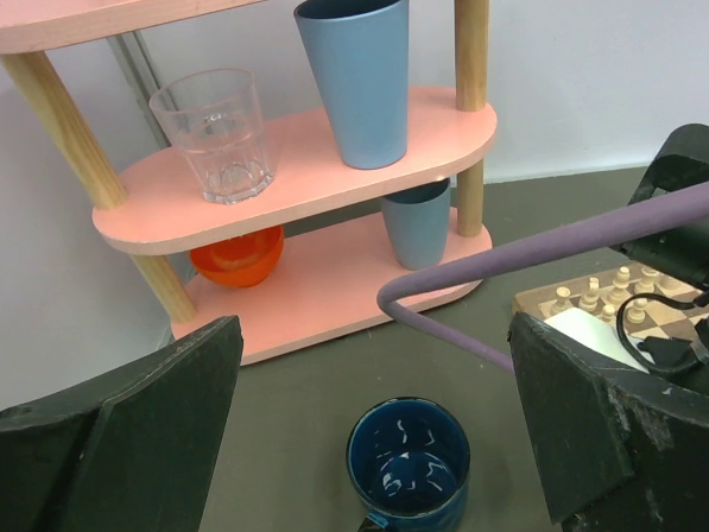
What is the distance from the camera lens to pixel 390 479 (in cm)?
38.7

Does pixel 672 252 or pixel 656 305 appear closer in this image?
pixel 672 252

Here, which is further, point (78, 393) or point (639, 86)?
point (639, 86)

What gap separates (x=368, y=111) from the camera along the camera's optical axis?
0.370m

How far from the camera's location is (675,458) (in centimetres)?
6.5

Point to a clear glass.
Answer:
(216, 137)

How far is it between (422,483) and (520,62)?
538 mm

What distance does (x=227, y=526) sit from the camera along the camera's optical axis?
1.293 ft

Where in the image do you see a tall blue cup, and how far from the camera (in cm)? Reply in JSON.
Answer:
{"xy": [359, 76], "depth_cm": 34.7}

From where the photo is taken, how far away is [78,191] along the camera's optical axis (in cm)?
49.1

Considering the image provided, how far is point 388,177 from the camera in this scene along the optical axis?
0.397 metres

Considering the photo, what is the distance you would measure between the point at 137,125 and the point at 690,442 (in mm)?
710

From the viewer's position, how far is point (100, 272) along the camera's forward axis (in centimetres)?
51.4

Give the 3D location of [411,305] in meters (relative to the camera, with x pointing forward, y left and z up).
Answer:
(0.511, -0.063, -0.044)

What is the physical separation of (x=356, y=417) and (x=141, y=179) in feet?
1.034

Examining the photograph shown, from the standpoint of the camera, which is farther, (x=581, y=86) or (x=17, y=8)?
(x=581, y=86)

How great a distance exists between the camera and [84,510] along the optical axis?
0.073m

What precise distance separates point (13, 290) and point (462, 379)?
1.360 ft

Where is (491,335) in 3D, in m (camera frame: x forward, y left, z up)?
(0.491, -0.146, -0.074)

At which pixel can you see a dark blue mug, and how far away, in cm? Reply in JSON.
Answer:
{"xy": [409, 468], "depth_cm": 39.1}
